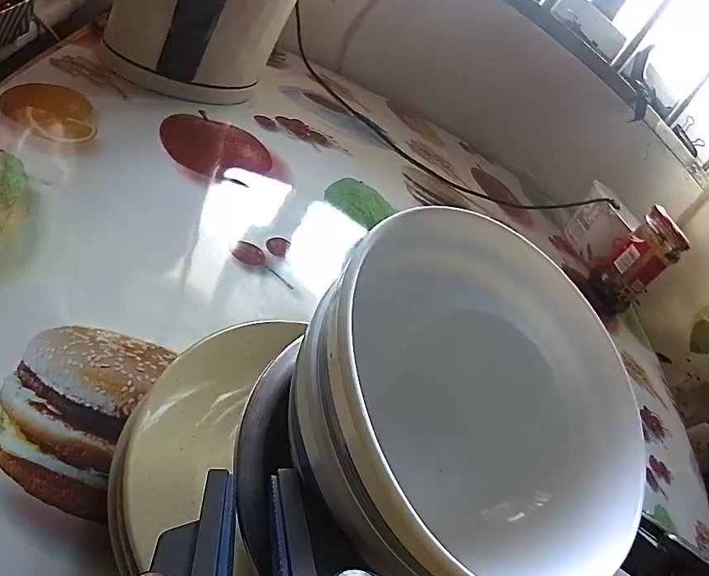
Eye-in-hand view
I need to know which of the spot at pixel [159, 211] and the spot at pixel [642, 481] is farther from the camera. My answer is the spot at pixel [159, 211].
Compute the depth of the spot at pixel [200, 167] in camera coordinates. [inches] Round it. 12 inches or so.
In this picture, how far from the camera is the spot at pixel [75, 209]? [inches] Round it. 9 inches from the camera.
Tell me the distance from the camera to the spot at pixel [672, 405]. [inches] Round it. Maybe 20 inches.
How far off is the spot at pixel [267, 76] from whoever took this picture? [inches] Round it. Maybe 19 inches.
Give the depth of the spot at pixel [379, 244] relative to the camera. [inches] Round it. 5 inches, roughly.
